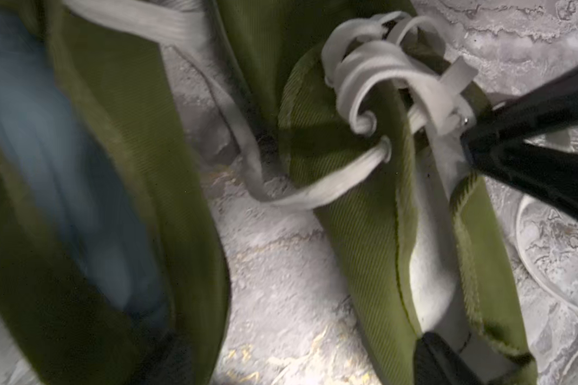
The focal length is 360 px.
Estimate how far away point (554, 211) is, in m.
0.236
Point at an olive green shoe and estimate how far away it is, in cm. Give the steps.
Location: (343, 70)
Endpoints: (293, 182), (489, 109)
Span in pixels = √((489 − 293)² + (182 − 109)²) = 209 px
True span ≈ 8.3 cm
Distance from the camera = focal length × true span ÷ span in pixels = 360 × 8.3 ÷ 209 = 14.3 cm
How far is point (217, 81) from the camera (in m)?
0.188
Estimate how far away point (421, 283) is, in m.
0.152
